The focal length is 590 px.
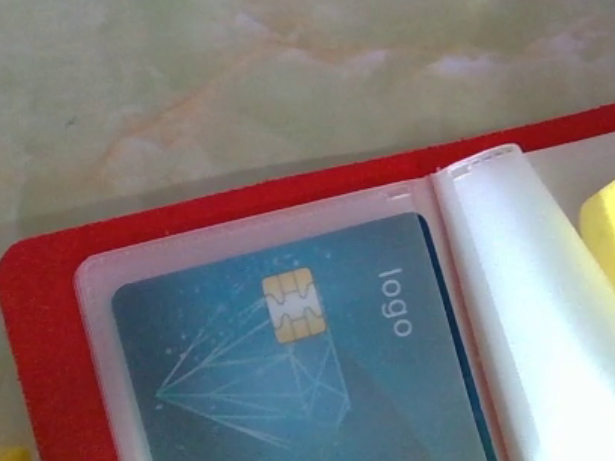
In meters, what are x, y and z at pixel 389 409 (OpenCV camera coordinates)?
(0.014, 0.030, 0.096)

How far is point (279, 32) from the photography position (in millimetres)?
116

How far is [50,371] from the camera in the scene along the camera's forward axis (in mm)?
91

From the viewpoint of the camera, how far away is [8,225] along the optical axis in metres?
0.101

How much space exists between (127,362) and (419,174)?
6.1 cm

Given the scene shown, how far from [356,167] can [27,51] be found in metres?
0.062

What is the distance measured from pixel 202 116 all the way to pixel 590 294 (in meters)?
0.075

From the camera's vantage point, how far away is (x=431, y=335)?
0.100 m

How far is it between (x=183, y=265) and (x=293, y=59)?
0.047 meters

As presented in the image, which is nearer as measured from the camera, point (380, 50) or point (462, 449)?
point (462, 449)

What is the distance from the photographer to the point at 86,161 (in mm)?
105

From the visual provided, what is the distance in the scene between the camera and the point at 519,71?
0.406 feet

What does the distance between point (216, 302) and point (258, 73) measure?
46 mm

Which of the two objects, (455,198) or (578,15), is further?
(578,15)

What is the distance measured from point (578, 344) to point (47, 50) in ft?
0.344

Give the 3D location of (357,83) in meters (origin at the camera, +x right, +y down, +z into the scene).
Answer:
(0.010, -0.029, 0.117)

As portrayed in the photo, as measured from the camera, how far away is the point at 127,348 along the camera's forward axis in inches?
3.59

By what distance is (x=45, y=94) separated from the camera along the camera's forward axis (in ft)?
0.349

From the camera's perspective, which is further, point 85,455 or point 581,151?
point 581,151

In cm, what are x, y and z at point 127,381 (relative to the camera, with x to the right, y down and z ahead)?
(-2.8, 2.3, 9.0)

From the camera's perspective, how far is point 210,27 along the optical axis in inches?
4.48
